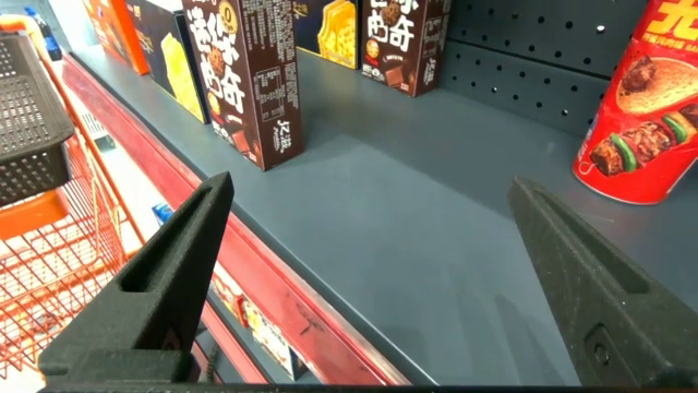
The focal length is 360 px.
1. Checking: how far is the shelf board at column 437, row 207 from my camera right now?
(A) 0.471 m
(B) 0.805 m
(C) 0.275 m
(C)
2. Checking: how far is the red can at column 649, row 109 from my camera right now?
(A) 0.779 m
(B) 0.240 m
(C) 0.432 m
(B)
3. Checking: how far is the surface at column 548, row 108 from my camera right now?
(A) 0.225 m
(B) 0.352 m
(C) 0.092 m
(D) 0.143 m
(B)
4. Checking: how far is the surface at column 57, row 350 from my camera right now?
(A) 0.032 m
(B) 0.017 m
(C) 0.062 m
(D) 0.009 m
(C)
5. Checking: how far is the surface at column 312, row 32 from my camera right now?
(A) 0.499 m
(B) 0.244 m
(A)
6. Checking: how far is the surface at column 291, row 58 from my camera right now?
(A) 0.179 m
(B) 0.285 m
(B)
